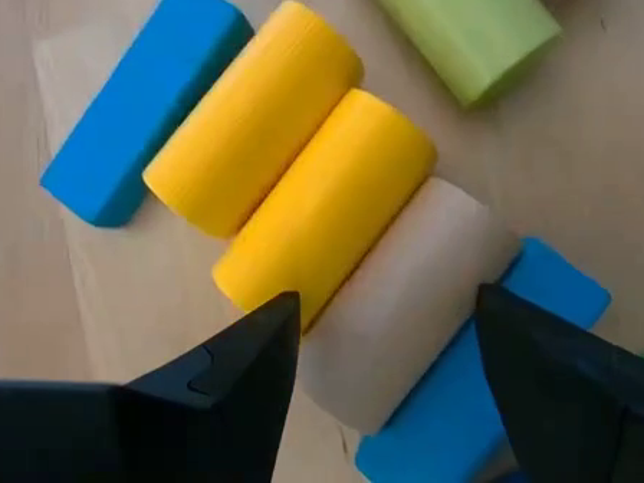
**narrower than 5 cm, the pale cylinder at (404,304)?**
Yep.

**How long do you think the pale cylinder at (404,304) is in centimeters? Just the number.**
6.2

**What is the distance between the camera and the pale cylinder at (404,304) in centimeters? Just the number.**
10.9

